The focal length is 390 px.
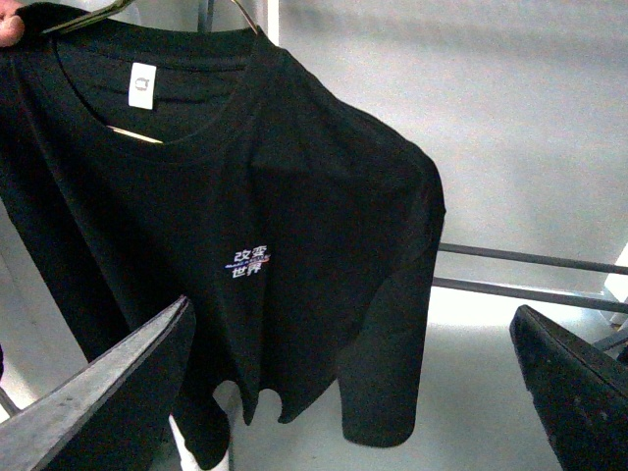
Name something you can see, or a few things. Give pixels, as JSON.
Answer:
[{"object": "black T-shirt", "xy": [295, 196]}, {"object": "thin clothes hanger", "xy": [132, 133]}]

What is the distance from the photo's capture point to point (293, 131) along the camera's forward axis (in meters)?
0.29

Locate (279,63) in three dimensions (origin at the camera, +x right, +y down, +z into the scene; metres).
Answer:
(-0.024, -0.122, 0.269)

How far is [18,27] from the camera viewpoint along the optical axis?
26.2 centimetres

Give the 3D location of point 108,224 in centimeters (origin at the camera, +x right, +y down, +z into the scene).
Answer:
(-18.4, -1.5, 34.9)

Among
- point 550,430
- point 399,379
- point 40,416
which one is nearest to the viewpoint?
point 40,416

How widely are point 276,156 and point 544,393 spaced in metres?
0.24

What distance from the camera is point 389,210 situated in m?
0.31

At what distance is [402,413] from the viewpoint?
433mm

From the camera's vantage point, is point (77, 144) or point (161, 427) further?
point (77, 144)

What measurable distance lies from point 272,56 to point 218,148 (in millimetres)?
74

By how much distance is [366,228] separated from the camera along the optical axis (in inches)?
13.07

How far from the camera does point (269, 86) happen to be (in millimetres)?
273

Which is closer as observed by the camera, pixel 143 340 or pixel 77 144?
pixel 143 340

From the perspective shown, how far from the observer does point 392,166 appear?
0.29 m

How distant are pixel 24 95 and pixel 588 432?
0.36 m

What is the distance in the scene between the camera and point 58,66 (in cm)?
27.8

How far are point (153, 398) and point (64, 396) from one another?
0.02 meters
